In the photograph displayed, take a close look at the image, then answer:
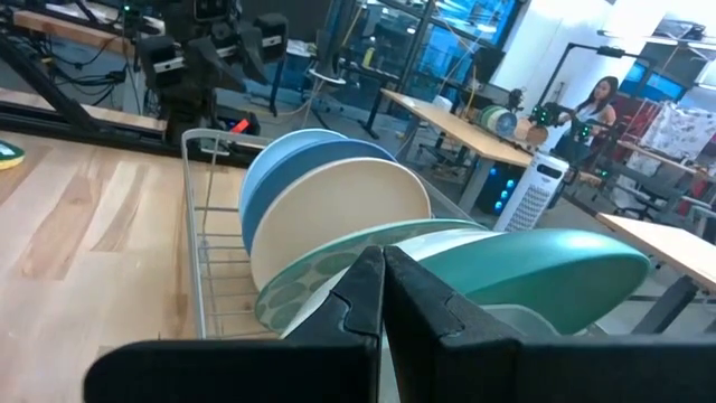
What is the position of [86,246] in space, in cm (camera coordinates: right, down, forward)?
(-29.6, 5.1, 39.4)

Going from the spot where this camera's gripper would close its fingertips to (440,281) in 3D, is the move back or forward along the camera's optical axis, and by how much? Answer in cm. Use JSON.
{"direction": "back", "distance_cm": 2.9}

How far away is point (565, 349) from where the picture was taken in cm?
3.5

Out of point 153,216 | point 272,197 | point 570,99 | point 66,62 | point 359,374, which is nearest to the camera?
point 359,374

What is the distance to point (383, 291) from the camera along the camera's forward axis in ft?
0.27

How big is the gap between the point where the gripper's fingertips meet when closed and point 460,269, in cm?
5.9

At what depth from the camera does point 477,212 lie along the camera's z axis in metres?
3.44

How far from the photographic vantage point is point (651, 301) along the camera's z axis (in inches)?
115.86

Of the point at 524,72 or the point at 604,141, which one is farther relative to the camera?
the point at 524,72

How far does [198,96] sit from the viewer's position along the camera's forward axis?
60.9 centimetres

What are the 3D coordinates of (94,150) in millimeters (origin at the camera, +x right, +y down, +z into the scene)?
(-425, -80, 582)

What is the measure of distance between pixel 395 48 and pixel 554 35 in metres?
1.93

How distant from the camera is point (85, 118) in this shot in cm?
58.9

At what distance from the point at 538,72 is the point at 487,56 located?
0.89 meters

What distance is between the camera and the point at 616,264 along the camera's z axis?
162 mm

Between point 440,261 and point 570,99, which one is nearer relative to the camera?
point 440,261

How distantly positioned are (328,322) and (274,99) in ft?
15.13

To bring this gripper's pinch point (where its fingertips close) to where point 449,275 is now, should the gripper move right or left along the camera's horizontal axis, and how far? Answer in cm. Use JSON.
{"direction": "right", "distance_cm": 2.8}

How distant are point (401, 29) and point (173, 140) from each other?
406.9 cm

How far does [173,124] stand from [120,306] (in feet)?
1.25

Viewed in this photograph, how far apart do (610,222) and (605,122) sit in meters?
2.60

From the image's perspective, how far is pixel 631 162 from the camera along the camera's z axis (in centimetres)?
417.4

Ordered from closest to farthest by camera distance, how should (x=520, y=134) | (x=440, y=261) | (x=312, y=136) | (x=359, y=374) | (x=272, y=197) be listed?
(x=359, y=374), (x=440, y=261), (x=272, y=197), (x=312, y=136), (x=520, y=134)

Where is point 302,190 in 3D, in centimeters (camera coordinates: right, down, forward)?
(-4.9, -0.8, 32.3)

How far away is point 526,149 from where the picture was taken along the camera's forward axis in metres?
3.37

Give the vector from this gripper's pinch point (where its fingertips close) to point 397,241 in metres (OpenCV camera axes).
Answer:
(0.013, 0.006, 0.110)

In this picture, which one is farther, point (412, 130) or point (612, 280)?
point (412, 130)
